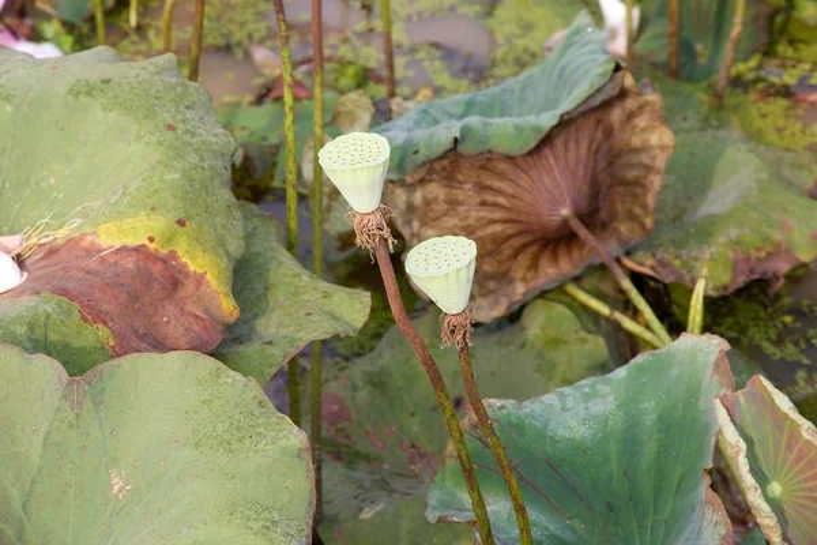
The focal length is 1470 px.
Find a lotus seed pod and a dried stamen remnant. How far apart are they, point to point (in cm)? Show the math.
Lotus seed pod: at (357, 168), depth ≈ 120.5 cm
Dried stamen remnant: at (373, 228), depth ≈ 123.6 cm
Gap in the image plane ≈ 5.0 cm
Depth gap = 123.6 - 120.5 = 3.1 cm
Distance = √(gap in the image plane² + depth gap²) = √(5.0² + 3.1²) = 5.9 cm
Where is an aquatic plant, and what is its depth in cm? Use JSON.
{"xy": [376, 236], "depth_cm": 123.4}
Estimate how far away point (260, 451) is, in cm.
141.2
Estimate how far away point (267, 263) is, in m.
1.774
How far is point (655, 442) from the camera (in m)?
1.572
